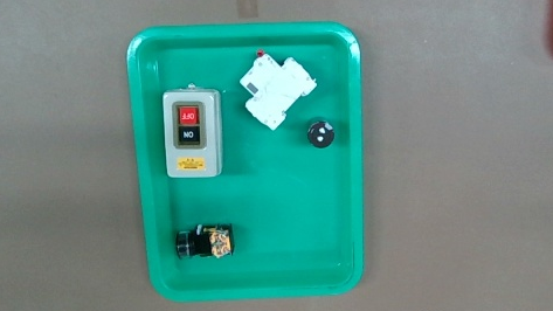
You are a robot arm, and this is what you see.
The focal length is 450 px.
<question>Determine whether the green tray is narrower than 10 cm.</question>
<answer>nope</answer>
